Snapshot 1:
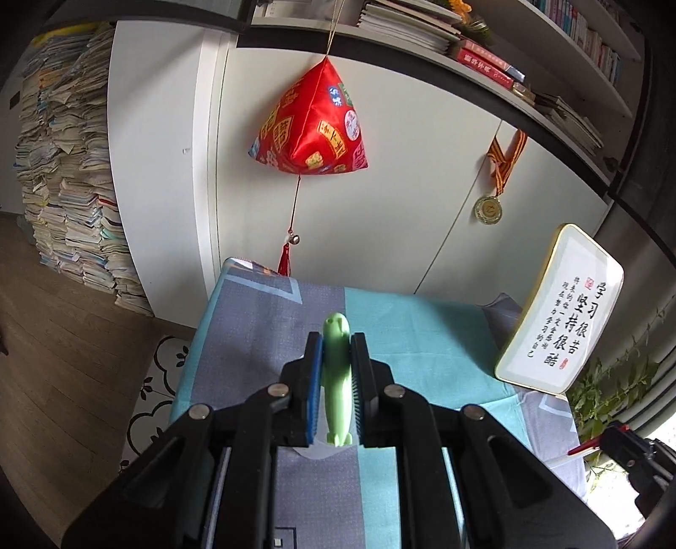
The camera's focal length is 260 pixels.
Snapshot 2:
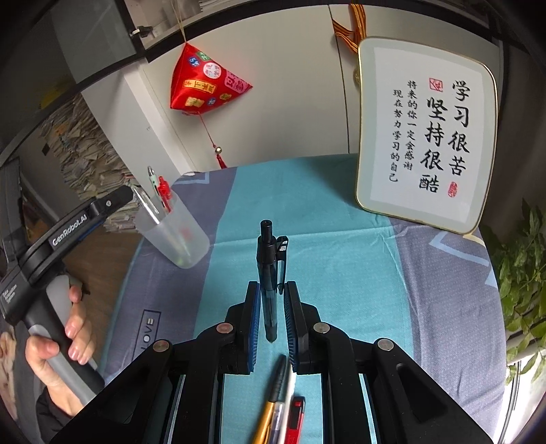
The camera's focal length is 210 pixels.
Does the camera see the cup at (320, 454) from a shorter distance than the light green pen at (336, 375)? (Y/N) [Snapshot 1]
N
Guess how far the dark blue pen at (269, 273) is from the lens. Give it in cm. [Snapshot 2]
12.1 cm
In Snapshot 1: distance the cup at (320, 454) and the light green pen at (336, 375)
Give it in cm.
14.6 cm
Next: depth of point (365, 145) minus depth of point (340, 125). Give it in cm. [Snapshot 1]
11.5 cm
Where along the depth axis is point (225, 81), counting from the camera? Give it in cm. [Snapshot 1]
33.1 cm
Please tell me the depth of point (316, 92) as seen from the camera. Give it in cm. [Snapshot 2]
43.5 cm
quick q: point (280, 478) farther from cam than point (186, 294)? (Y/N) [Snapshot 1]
N
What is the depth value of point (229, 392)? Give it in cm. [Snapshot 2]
17.8 cm
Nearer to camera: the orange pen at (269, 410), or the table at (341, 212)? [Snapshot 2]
the orange pen
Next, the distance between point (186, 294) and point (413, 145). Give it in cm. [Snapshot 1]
65.6 cm
